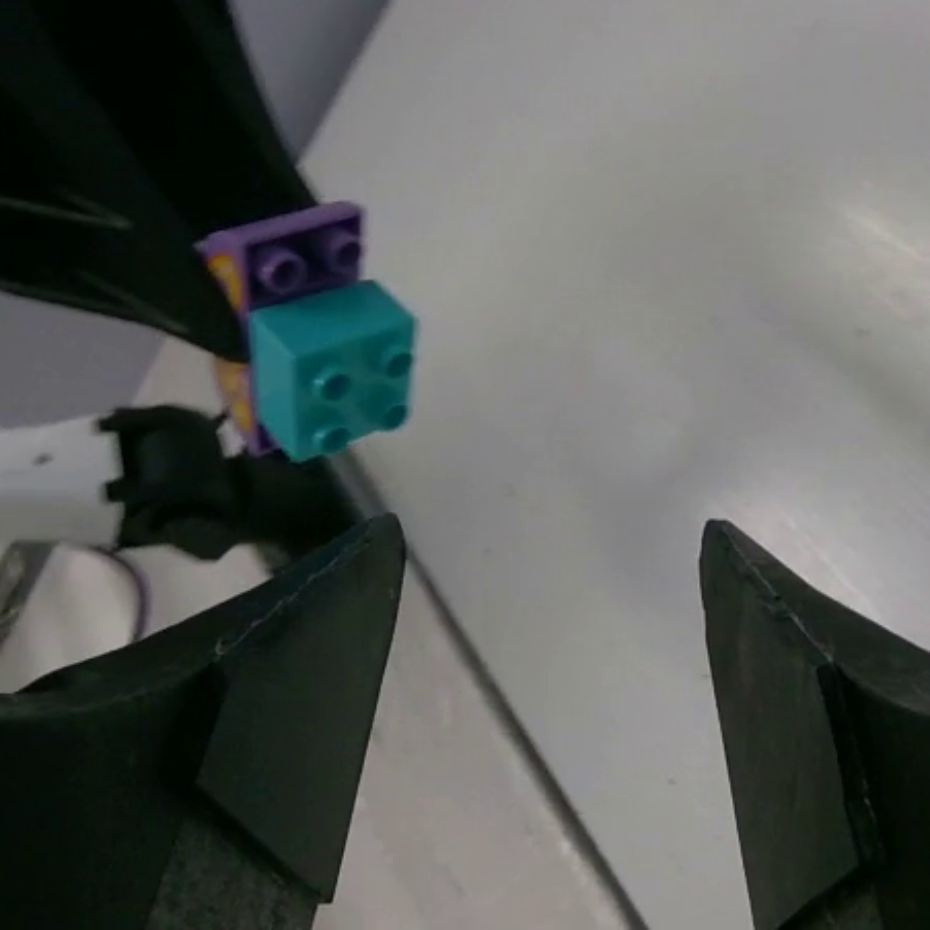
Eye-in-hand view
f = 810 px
Width of the blue lego at (330,352) please. Use m. Tell me briefly. Around 0.039 m, I'd say.
How far away from the viewer does the blue lego at (330,352) sit, in m? Tell me briefly. 0.175 m, roughly.
